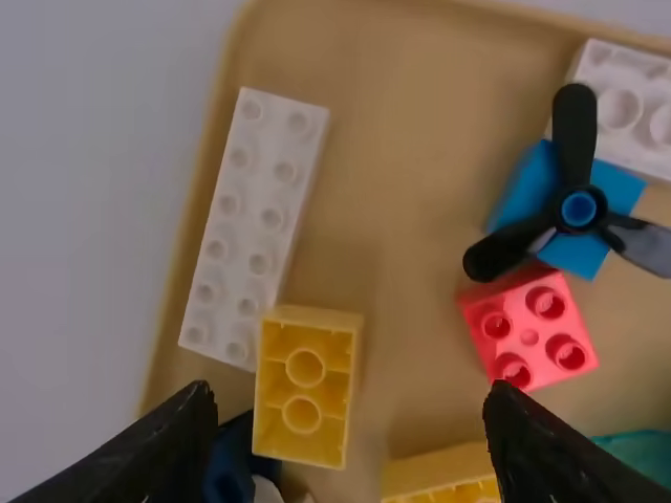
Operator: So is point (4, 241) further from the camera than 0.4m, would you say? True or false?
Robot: False.
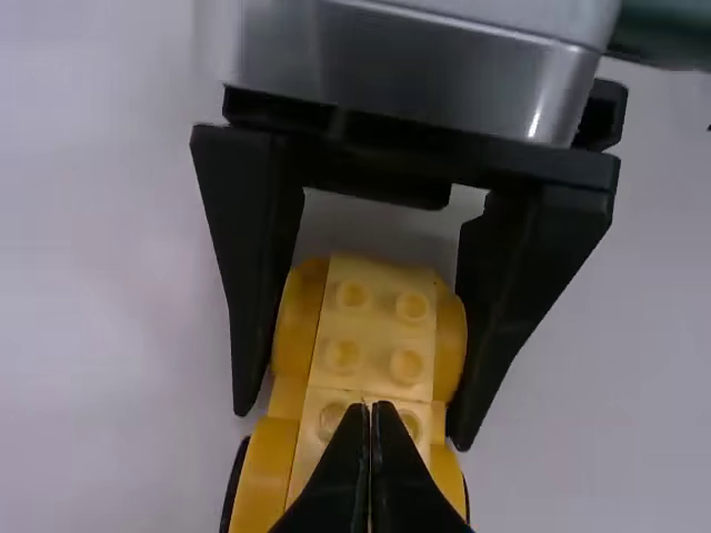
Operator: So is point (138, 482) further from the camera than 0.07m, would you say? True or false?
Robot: True.
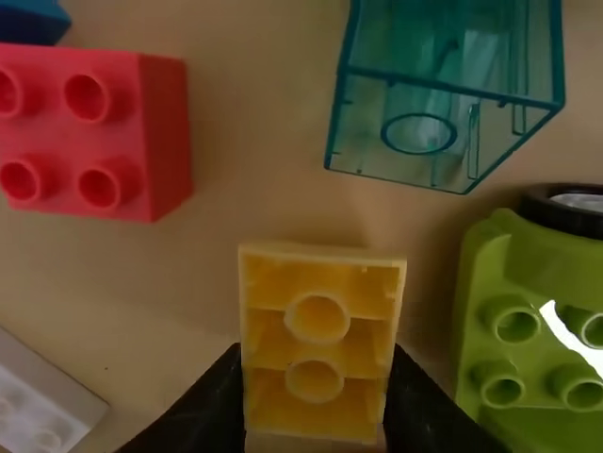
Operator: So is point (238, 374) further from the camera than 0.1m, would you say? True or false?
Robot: False.
